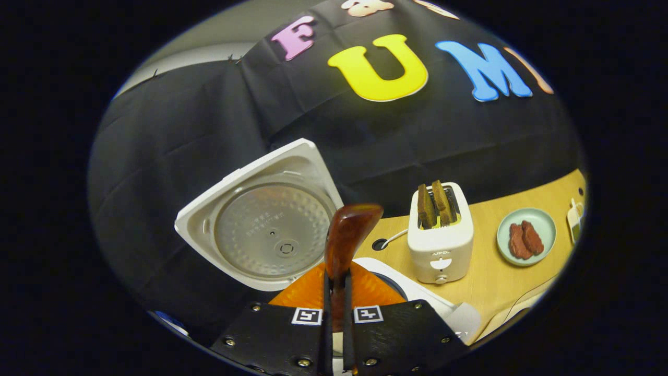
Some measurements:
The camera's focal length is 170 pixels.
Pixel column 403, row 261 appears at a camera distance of 40.3cm.
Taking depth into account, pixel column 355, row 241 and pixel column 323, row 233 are 16.6cm apart.
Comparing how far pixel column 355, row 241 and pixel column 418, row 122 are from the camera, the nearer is pixel column 355, row 241.
